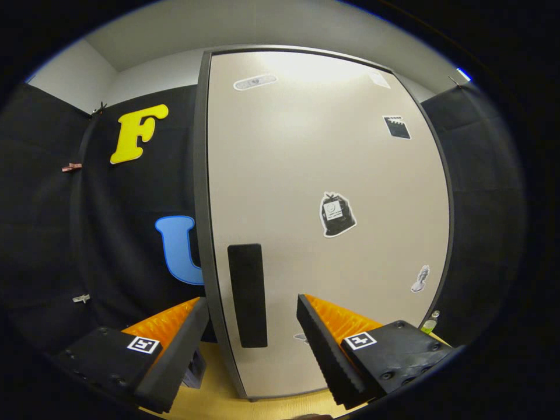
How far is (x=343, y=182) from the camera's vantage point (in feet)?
0.64

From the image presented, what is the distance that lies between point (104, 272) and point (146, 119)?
2.435 feet

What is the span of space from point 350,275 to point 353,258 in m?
0.02

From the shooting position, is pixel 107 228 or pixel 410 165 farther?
pixel 107 228

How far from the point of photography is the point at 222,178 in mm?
187

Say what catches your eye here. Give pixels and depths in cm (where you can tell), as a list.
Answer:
- small bottle (431, 322)
- black cloth wall (49, 233)
- small grey sticker (420, 279)
- dark bag-shaped sticker (337, 214): 19.1 cm
- dark square sticker (396, 126): 20.2 cm
- pale oval sticker (255, 81): 19.4 cm

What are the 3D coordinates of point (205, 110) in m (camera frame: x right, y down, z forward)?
(-0.085, -0.141, 0.191)

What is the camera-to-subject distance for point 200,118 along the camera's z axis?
19.2cm

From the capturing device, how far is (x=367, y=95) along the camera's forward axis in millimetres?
204

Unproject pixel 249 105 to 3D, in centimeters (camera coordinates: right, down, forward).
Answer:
(-3.1, -14.2, 19.2)

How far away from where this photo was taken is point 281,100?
7.64 inches

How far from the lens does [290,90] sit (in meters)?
0.20

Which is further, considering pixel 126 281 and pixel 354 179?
pixel 126 281

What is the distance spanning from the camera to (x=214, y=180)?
187 mm

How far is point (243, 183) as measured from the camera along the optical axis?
18.8 cm

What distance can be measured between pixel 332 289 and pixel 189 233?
1.475 feet

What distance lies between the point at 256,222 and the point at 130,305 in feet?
2.46
